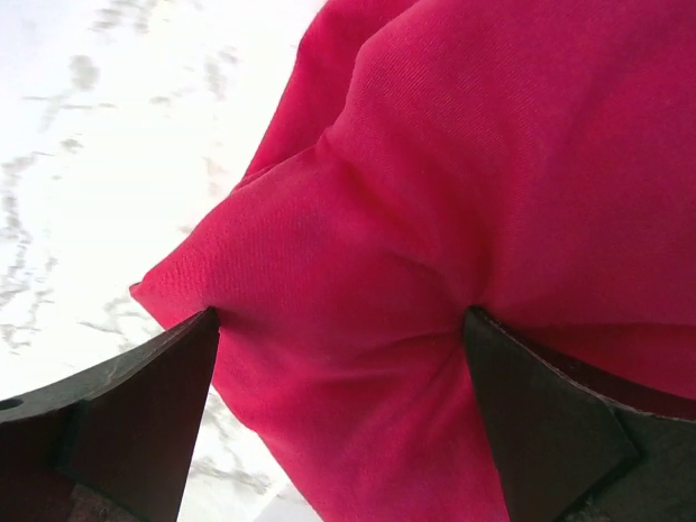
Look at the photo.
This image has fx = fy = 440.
Q: Estimate how far the spot at (18, 129) lies from the spot at (204, 199) in the physical scene.
A: 94 millimetres.
Q: In three-dimensional space, how far apart are the spot at (309, 241) and the spot at (607, 135)?
A: 79 millimetres.
Q: dist the spot at (553, 116) to the spot at (617, 466)?
A: 76 millimetres.
Q: the spot at (596, 408) further than 45 millimetres from cam
Reply YES or NO.
A: YES.
Q: Does the spot at (309, 241) or the spot at (18, 129) sit farther from the camera?
A: The spot at (18, 129).
Q: what depth is the spot at (204, 199) at
A: 172 millimetres.
Q: At what distance from the camera does the spot at (607, 135) appear?
A: 105 millimetres.
Q: The spot at (553, 116) is how far from the camera?
A: 104 millimetres.
